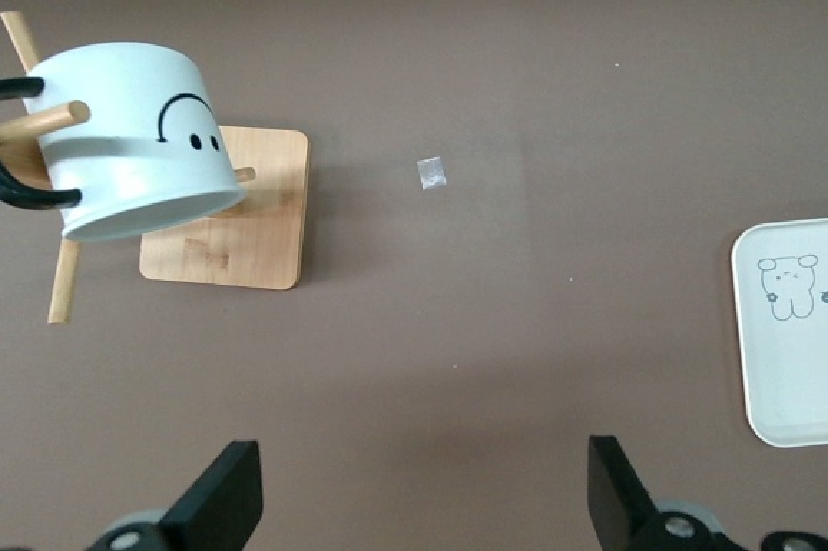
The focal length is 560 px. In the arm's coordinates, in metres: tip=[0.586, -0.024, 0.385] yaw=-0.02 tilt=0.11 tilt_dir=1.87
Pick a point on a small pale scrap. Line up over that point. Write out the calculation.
Small pale scrap: pixel (431, 171)
Going straight down, the gripper lands at: (466, 308)
Error right in the picture ≈ -0.032 m
Error up in the picture ≈ 0.137 m
Picture right, in the arm's axes = (cos(yaw), sin(yaw)) = (cos(-0.02), sin(-0.02)) = (1.000, -0.020)
Picture up, in the arm's axes = (-sin(yaw), cos(yaw)) = (0.020, 1.000)
Move = error right × picture right + error up × picture up = -0.032 × (1.000, -0.020) + 0.137 × (0.020, 1.000) = (-0.029, 0.138) m
Target = tip + move = (0.586, -0.024) + (-0.029, 0.138) = (0.557, 0.114) m
Length of the move = √((-0.029)² + 0.138²) = 0.141 m
Lined up before moving (within 0.02 m)? 0.141 ≥ 0.02, so no
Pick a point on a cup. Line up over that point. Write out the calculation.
Cup: pixel (145, 166)
Going straight down, the gripper lands at: (466, 308)
Error right in the picture ≈ -0.150 m
Error up in the picture ≈ 0.104 m
Picture right, in the arm's axes = (cos(yaw), sin(yaw)) = (cos(-0.02), sin(-0.02)) = (1.000, -0.020)
Picture up, in the arm's axes = (-sin(yaw), cos(yaw)) = (0.020, 1.000)
Move = error right × picture right + error up × picture up = -0.150 × (1.000, -0.020) + 0.104 × (0.020, 1.000) = (-0.148, 0.107) m
Target = tip + move = (0.586, -0.024) + (-0.148, 0.107) = (0.438, 0.083) m
Length of the move = √((-0.148)² + 0.107²) = 0.183 m
Lined up before moving (within 0.02 m)? 0.183 ≥ 0.02, so no
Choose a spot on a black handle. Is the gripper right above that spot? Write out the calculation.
Black handle: pixel (20, 195)
Going straight down, the gripper lands at: (466, 308)
Error right in the picture ≈ -0.192 m
Error up in the picture ≈ 0.088 m
Picture right, in the arm's axes = (cos(yaw), sin(yaw)) = (cos(-0.02), sin(-0.02)) = (1.000, -0.020)
Picture up, in the arm's axes = (-sin(yaw), cos(yaw)) = (0.020, 1.000)
Move = error right × picture right + error up × picture up = -0.192 × (1.000, -0.020) + 0.088 × (0.020, 1.000) = (-0.190, 0.092) m
Target = tip + move = (0.586, -0.024) + (-0.190, 0.092) = (0.396, 0.068) m
Length of the move = √((-0.190)² + 0.092²) = 0.211 m
Lined up (within 0.02 m)? 0.211 ≥ 0.02, so no
